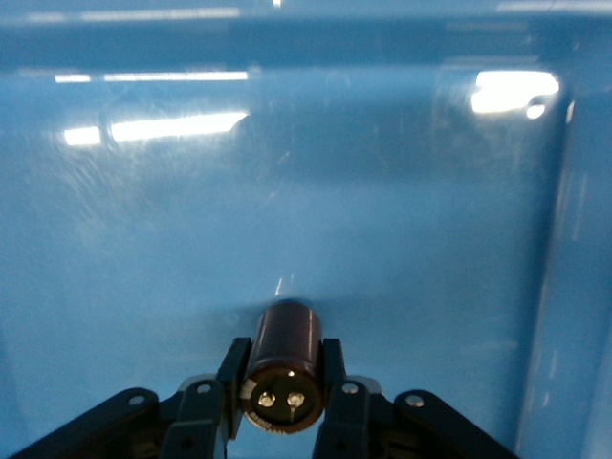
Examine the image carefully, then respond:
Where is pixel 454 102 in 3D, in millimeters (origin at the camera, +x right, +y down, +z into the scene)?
(58, -52, 147)

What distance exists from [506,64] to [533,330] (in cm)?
11.9

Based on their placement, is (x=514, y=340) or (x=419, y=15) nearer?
(x=419, y=15)

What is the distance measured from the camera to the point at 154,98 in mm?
147

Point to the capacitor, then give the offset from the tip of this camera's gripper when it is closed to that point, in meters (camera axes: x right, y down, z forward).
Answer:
(283, 366), offset (0.002, -0.017, -0.039)

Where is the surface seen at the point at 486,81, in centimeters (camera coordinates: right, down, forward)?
(7.0, -6.0, 14.5)

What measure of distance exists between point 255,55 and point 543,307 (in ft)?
0.55

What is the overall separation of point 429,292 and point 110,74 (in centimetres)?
16.2

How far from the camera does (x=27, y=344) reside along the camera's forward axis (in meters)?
0.18

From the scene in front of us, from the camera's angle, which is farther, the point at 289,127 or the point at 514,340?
the point at 514,340

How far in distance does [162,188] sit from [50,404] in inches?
5.10

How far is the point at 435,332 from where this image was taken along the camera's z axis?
17.4 centimetres

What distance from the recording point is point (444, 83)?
0.14 m

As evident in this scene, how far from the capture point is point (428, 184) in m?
0.16

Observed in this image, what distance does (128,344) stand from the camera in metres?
0.18

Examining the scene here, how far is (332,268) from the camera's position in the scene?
0.545 ft

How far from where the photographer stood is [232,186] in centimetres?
15.7
